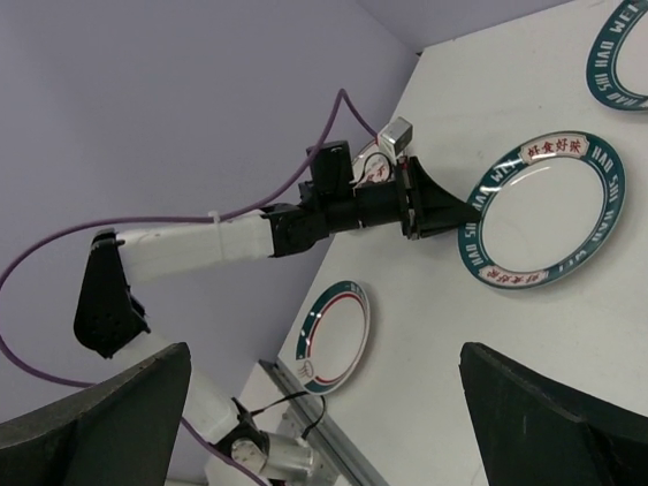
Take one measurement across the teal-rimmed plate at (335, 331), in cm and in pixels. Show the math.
Real span ≈ 19.8 cm
Edge pixels: (314, 393), (351, 281)
Span in pixels = √((351 - 314)² + (393 - 281)²) = 118 px
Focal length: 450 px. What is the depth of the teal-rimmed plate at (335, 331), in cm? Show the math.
Distance from the camera = focal length · real span / span in pixels = 450 · 19.8 / 118 = 75.5 cm
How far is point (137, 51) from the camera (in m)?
0.741
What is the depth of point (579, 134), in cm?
51.9
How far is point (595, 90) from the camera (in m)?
0.513
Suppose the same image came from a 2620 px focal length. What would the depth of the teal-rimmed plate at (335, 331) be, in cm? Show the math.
Distance from the camera = focal length · real span / span in pixels = 2620 · 19.8 / 118 = 439.6 cm
